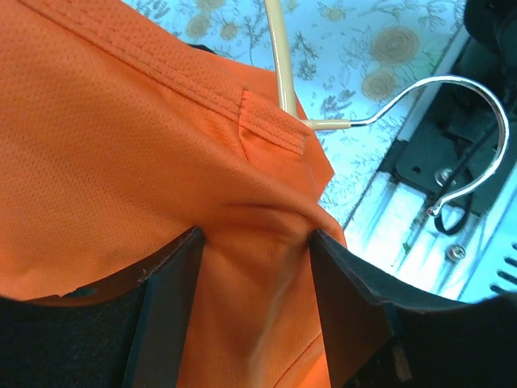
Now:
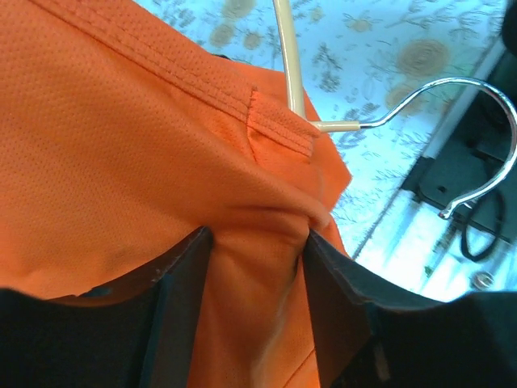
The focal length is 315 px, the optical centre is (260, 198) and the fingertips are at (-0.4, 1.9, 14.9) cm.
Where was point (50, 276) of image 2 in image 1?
[44, 275]
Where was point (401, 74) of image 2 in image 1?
[375, 61]
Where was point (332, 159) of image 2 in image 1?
[319, 154]
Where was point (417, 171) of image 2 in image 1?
[392, 154]
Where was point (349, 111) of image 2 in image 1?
[327, 98]
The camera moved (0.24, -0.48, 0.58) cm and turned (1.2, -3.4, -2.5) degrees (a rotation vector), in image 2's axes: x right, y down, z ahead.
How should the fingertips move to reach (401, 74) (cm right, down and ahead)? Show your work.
In image 1: (375, 61)
Lens distortion: small
Without the rotation = (375, 61) rotated by (-1.2, 3.4, 2.5) degrees = (401, 71)
Disparity in y = 71 - 74 = -3 px, too small to triangulate
Depth ~ 26.5 cm
Right of the camera ~ 12.1 cm
Down from the camera ~ -10.5 cm
From the fingertips = (right, down, depth) - fingertips = (12.1, -10.5, 26.5) - (-0.4, 1.9, 14.9) = (12.5, -12.4, 11.6) cm
Is that point where the fingertips would close? no
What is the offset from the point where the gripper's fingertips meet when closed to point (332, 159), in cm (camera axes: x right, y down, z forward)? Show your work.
In image 1: (319, 154)
Lens distortion: small
Without the rotation = (319, 154) rotated by (-1.2, 3.4, 2.5) degrees = (340, 163)
Disparity in x = 340 - 332 = 8 px, too small to triangulate
Depth ~ 15.3 cm
Right of the camera = (x - centre x) * depth / focal length = (332 - 260) * 15.3 / 315 = 3.5 cm
Down from the camera = (y - centre y) * depth / focal length = (159 - 198) * 15.3 / 315 = -1.9 cm
From the fingertips = (right, down, depth) - fingertips = (3.5, -1.9, 15.3) - (-0.4, 1.9, 14.9) = (3.9, -3.8, 0.4) cm
Is that point where the fingertips would close? no
